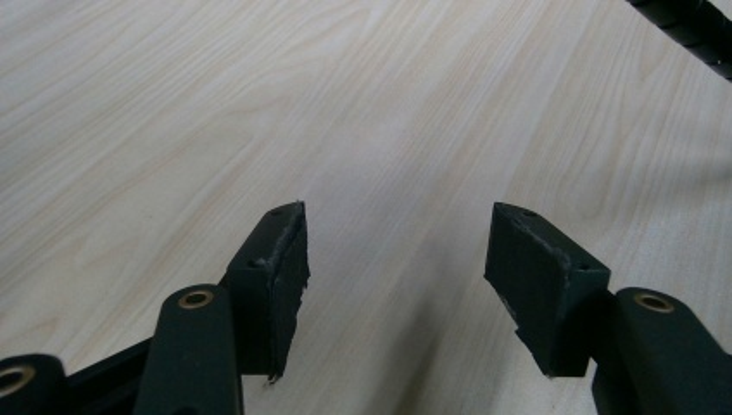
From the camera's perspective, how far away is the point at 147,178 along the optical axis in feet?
0.603

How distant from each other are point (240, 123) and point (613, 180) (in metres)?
0.185

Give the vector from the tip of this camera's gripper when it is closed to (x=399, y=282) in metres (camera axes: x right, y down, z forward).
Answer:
(0.004, 0.022, 0.037)

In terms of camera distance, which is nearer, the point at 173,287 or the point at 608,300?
the point at 608,300

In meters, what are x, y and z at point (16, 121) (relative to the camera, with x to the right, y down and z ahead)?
(-0.197, -0.048, 0.209)

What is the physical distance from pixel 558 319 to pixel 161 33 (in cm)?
28.2

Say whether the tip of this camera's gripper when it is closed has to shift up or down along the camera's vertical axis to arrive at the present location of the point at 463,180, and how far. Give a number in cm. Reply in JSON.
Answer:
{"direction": "up", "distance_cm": 2.0}

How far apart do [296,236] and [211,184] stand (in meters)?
0.109

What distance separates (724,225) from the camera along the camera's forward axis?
0.512 ft

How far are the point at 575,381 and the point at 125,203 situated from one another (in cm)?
20.2

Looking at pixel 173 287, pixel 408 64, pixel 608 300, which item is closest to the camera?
pixel 608 300

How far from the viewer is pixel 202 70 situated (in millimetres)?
225

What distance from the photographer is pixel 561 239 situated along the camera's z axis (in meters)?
0.081

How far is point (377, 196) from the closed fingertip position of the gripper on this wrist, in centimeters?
6.0

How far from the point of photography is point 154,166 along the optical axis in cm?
18.7

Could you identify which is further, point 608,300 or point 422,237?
point 422,237

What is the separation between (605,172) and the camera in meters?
0.173

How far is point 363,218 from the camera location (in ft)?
0.545

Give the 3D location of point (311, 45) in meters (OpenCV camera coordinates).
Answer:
(-0.034, -0.100, 0.231)

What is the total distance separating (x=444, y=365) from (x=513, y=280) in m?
0.058

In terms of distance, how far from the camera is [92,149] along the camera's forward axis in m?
0.196

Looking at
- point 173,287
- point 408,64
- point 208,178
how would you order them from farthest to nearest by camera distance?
point 408,64 → point 208,178 → point 173,287

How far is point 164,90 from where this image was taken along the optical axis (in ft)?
0.712

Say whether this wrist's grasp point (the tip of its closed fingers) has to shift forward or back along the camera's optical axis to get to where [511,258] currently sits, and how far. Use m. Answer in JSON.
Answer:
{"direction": "back", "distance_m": 0.023}

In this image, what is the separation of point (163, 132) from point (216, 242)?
79mm

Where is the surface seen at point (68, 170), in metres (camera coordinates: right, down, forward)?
(-0.152, -0.019, 0.189)

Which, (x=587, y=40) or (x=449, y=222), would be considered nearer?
(x=449, y=222)
